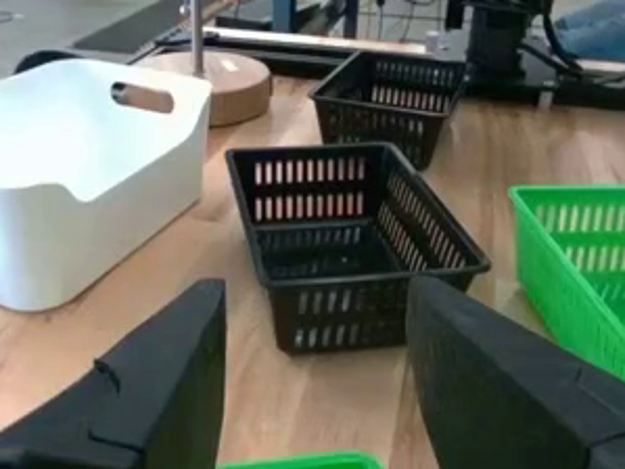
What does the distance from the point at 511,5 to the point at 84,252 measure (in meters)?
0.48

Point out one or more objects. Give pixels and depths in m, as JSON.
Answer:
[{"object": "table", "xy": [563, 214], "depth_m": 0.401}]

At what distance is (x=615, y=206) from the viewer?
1.312ft

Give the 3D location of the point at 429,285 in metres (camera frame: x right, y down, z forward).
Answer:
(0.017, 0.008, 0.104)

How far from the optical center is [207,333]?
83 mm

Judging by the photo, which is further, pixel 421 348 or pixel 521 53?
pixel 521 53

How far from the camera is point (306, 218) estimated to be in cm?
45.2

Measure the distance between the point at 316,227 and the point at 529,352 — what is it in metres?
0.37

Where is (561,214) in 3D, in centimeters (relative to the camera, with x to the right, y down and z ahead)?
(14.3, -1.2, 40.1)

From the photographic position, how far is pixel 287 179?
0.44 m

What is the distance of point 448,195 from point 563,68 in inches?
10.94

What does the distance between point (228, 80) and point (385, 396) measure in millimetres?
378

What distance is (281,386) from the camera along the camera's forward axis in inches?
12.67

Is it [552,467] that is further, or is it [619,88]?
[619,88]

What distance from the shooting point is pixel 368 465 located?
21.3 cm

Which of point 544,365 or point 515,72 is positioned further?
point 515,72

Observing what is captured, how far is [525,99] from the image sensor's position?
2.238ft

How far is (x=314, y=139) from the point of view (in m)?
0.58
